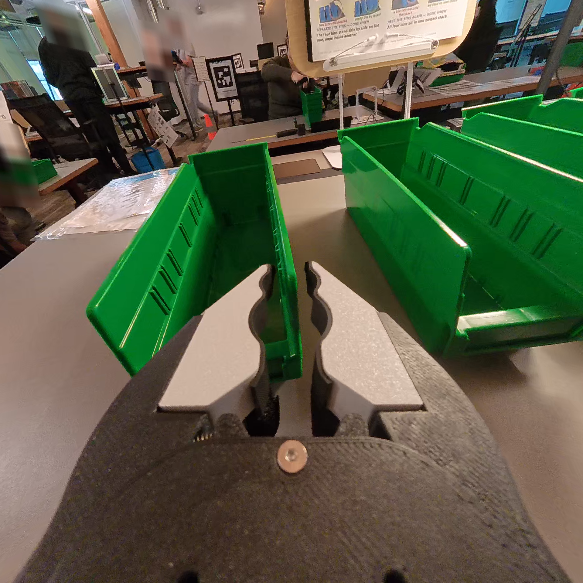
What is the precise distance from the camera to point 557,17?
402.1 cm

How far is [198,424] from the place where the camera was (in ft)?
0.197

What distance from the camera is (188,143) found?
4.812 metres

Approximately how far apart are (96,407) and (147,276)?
0.393ft

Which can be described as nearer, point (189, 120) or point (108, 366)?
point (108, 366)

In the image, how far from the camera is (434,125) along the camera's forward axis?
0.920 feet

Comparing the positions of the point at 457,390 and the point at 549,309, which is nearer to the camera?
the point at 457,390

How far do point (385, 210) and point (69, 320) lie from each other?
13.78 inches

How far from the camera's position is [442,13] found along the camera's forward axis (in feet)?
1.454

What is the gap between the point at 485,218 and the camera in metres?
0.221

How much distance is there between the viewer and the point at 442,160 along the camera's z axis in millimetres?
266

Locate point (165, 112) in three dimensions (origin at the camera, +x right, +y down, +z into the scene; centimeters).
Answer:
(-241.1, -343.8, 469.8)

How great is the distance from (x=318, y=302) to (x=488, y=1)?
181.96 inches

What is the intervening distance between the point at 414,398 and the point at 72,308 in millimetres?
365

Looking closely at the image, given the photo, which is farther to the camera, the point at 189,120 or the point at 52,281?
the point at 189,120

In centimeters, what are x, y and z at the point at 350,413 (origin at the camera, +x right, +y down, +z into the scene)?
(1.5, 3.0, 6.1)

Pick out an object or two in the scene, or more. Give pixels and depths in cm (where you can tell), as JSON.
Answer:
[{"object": "grey table", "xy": [318, 227], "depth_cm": 34.9}, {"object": "clear plastic sheet", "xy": [120, 202]}]

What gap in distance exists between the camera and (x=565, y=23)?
1.657 feet
